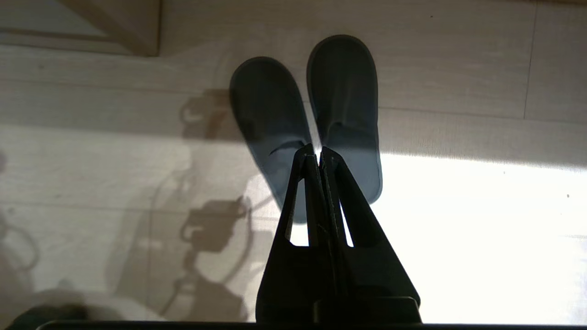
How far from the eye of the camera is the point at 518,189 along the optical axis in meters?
0.499

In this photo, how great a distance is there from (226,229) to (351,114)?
0.896ft

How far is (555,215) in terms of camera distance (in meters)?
0.505

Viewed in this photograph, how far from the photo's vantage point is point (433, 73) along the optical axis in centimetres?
48.0

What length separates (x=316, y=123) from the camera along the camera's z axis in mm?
477

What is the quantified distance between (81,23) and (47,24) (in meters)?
0.043

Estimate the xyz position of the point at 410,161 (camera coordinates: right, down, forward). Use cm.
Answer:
(19.0, -0.6, 48.8)

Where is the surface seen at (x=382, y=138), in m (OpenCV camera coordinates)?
(0.142, -0.043, 0.483)

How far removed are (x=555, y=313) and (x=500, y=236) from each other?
0.580 ft

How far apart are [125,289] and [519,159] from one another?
694mm

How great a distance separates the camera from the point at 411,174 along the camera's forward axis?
49.0cm

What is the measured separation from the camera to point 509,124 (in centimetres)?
49.0

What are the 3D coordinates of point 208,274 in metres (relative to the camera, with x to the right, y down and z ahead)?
(-0.143, 0.182, 0.487)

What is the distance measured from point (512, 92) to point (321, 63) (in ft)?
1.070

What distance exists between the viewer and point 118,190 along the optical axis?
0.472m

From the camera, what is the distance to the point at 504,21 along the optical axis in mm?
477

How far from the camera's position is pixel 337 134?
45.9 centimetres

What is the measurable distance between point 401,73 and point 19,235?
671mm
